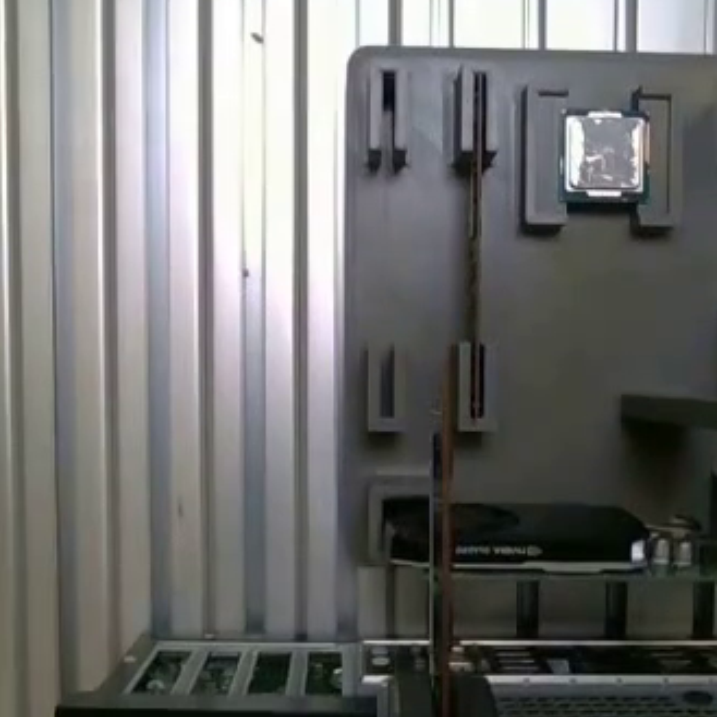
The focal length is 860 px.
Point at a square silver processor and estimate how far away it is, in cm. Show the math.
Location: (602, 140)
Endpoints: (604, 112), (604, 201)
Apparent size = 201 - 112 = 89 px
True size ≈ 3.5 cm
Distance from the camera = focal length * true size / apparent size = 860 * 3.5 / 89 = 33.8 cm
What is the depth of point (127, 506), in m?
0.366
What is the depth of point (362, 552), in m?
0.370
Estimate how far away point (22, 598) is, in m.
0.368
